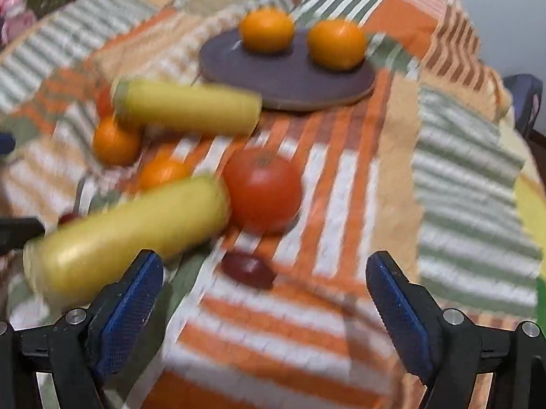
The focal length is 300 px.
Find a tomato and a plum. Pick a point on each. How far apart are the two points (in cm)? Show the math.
Tomato: pixel (263, 190), depth ≈ 16.0 cm
Plum: pixel (247, 270), depth ≈ 14.3 cm
Offset in the image plane ≈ 3.9 cm
Depth offset = 16.0 - 14.3 = 1.7 cm
Total distance = √(offset in the image plane² + depth offset²) = √(3.9² + 1.7²) = 4.3 cm
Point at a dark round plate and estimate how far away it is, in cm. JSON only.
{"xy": [272, 78], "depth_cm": 29.6}
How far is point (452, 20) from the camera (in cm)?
45.5
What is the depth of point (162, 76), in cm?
27.9
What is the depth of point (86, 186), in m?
0.167
